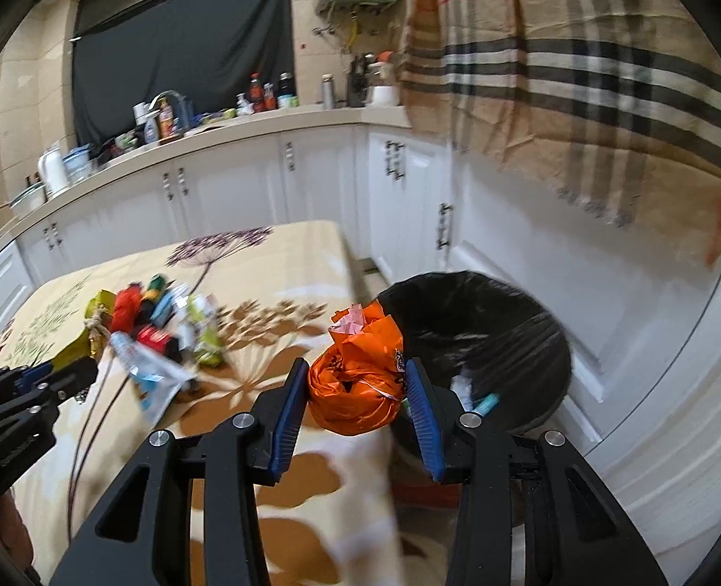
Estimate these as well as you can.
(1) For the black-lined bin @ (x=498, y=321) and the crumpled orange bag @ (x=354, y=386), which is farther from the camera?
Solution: black-lined bin
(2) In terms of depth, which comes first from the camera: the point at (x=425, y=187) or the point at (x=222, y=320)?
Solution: point at (x=222, y=320)
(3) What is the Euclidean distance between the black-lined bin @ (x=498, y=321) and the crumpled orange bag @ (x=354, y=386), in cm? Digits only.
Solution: 37.3
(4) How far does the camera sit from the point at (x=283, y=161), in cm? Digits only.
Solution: 101.9
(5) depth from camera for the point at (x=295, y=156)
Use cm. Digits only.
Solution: 102.4
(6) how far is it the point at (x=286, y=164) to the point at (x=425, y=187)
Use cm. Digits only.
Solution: 59.9
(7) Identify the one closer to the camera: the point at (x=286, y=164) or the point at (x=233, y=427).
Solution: point at (x=233, y=427)
